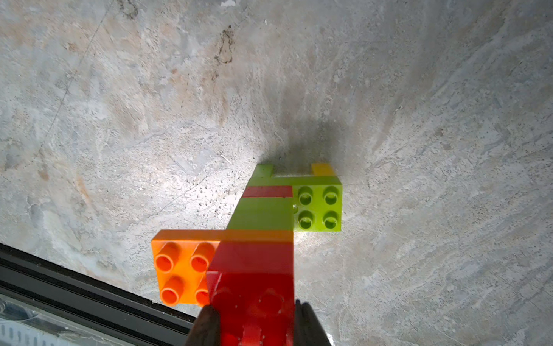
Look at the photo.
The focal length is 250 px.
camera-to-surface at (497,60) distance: 0.207 meters
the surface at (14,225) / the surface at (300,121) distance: 0.317 meters
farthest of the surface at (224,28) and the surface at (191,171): The surface at (191,171)
